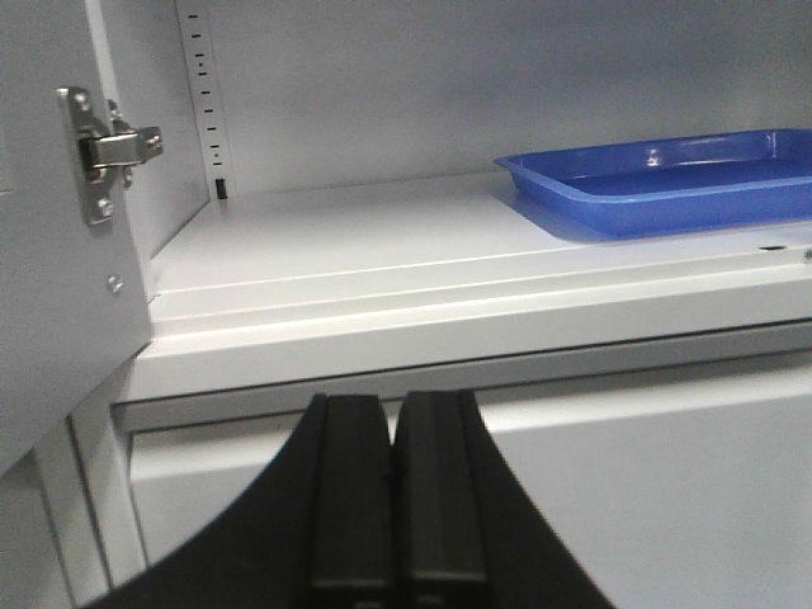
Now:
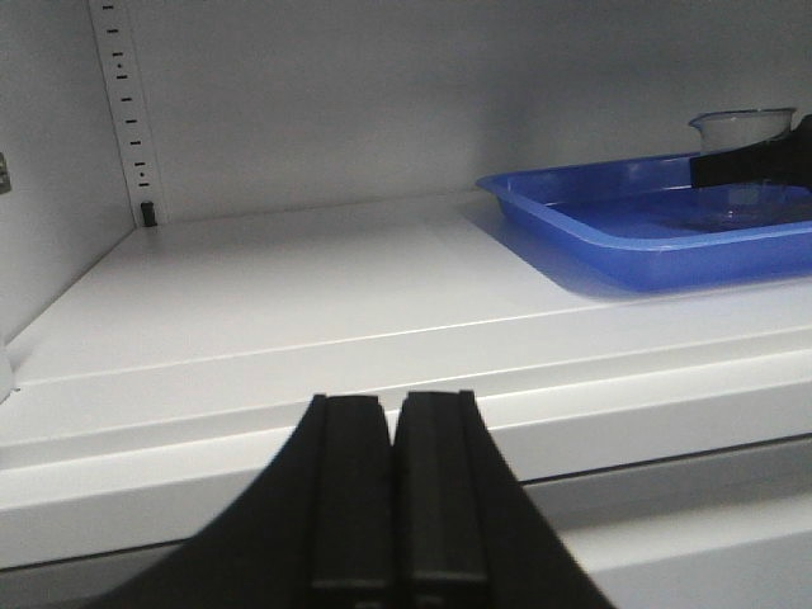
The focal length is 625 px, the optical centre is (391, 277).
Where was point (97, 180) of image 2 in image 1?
[185, 158]
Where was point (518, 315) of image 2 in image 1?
[516, 252]
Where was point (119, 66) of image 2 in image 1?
[201, 65]
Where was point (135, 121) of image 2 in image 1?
[211, 110]
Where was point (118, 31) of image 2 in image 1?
[201, 35]
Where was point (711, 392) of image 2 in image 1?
[644, 295]
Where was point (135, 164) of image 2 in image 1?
[210, 146]
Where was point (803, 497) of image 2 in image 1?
[720, 379]
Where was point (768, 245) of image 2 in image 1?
[709, 200]
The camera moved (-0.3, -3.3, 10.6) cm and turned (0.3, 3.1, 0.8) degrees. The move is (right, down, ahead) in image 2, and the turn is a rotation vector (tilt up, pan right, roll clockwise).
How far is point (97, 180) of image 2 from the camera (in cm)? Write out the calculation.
Match in image 1: (185, 158)
Lens distortion: small
Corrected for the turn = (185, 158) rotated by (-0.3, -3.1, -0.8) degrees = (145, 162)
Shift in x = 145 − 97 = 48 px
Pixels from centre = 145 − 391 = -246 px
Depth = (focal length × move right − pixels from centre × move ahead) / shift = (625 × (-0.3) − (-246) × 10.6) / 48 = (-187.5 − (-2607.6)) / 48 = 2420.1 / 48 = 50.4 cm
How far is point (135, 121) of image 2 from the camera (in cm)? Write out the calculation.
Match in image 1: (211, 110)
Lens distortion: small
Corrected for the turn = (211, 110) rotated by (-0.3, -3.1, -0.8) degrees = (172, 113)
Shift in x = 172 − 135 = 37 px
Pixels from centre = 172 − 391 = -219 px
Depth = (focal length × move right − pixels from centre × move ahead) / shift = (625 × (-0.3) − (-219) × 10.6) / 37 = (-187.5 − (-2321.4)) / 37 = 2133.9 / 37 = 57.7 cm
